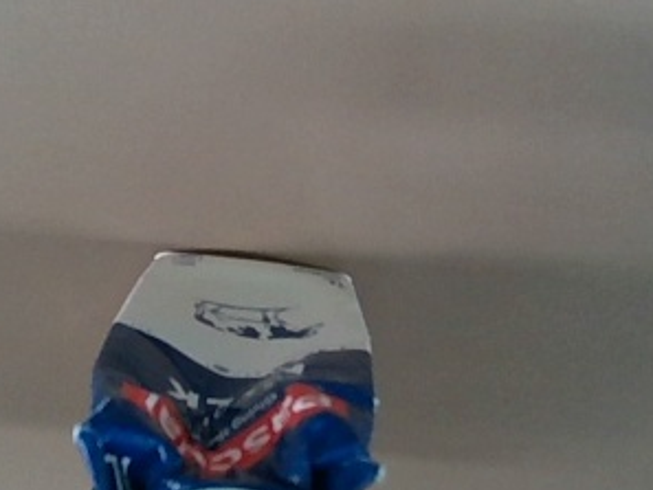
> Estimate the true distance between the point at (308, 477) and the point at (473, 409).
17.4 centimeters
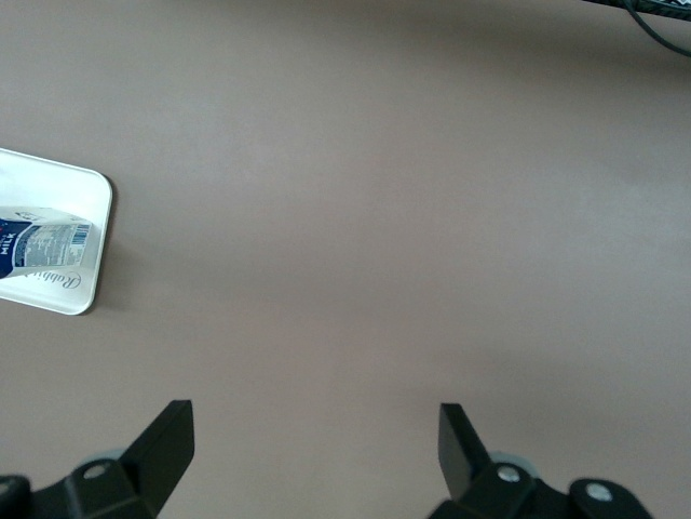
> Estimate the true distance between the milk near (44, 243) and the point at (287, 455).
45.7 centimeters
